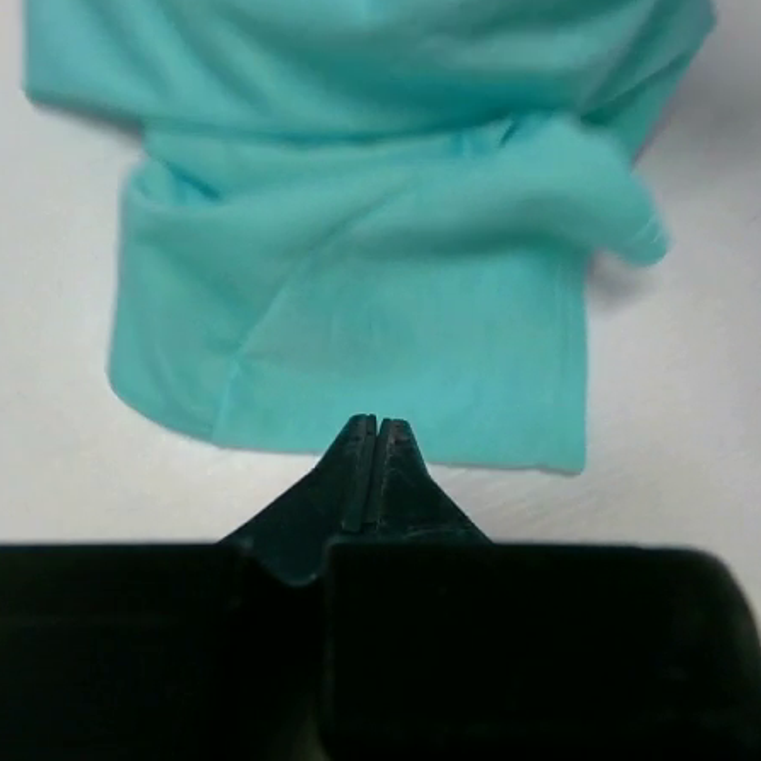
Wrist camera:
Question: In the left-right direction, how far is the cloth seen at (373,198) from the fingers?
Answer: Left 0.007 metres

Question: So how far away from us is the cloth in this picture?
Answer: Roughly 0.244 metres

